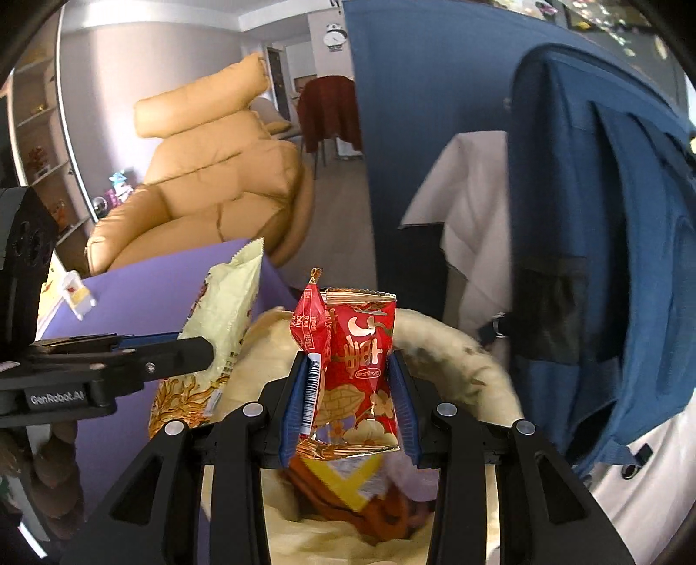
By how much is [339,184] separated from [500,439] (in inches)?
87.73

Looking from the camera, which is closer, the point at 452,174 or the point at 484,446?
the point at 484,446

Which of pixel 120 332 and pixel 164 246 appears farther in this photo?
pixel 164 246

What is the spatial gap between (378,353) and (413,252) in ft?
1.56

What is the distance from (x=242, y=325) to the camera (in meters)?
0.15

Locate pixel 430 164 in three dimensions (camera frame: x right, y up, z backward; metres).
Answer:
(0.148, 0.232, -0.431)

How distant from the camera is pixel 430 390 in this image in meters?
0.09

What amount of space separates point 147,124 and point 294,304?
3.602 ft

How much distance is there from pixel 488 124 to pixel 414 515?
54.9 centimetres

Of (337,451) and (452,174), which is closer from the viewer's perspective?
(337,451)

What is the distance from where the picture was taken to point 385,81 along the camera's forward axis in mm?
343

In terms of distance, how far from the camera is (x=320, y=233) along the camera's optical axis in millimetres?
1499

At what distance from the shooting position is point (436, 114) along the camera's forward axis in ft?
1.20

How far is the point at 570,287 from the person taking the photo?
0.415 ft

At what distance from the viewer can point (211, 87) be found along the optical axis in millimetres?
765

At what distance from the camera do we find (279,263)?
65.7cm

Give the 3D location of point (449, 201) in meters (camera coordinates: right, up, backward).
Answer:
(0.172, 0.155, -0.418)

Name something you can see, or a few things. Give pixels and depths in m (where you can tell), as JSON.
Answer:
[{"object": "yellow packet", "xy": [222, 313], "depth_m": 0.142}, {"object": "blue backpack", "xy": [600, 244]}, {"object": "red snack wrapper", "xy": [360, 365], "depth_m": 0.120}, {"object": "tan armchair", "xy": [208, 174], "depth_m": 0.869}]
